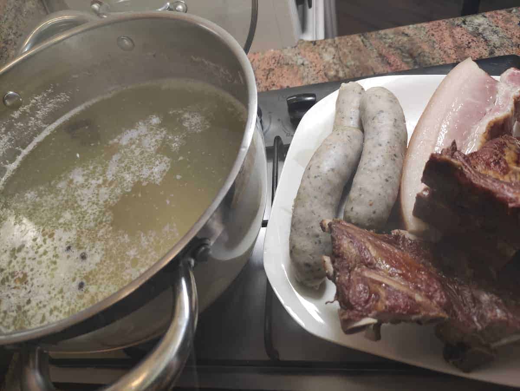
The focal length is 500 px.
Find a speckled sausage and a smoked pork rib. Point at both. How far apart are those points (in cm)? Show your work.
Speckled sausage: pixel (325, 187), depth ≈ 43.9 cm
Smoked pork rib: pixel (382, 277), depth ≈ 36.0 cm
Offset in the image plane ≈ 7.2 cm
Depth offset = 43.9 − 36.0 = 7.9 cm
Straight-line distance = √(offset in the image plane² + depth offset²) = √(7.2² + 7.9²) = 10.7 cm
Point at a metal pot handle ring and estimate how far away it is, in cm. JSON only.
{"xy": [55, 26], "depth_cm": 51.7}
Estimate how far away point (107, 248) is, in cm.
45.1
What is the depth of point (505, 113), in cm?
43.3
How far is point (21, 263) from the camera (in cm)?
46.9
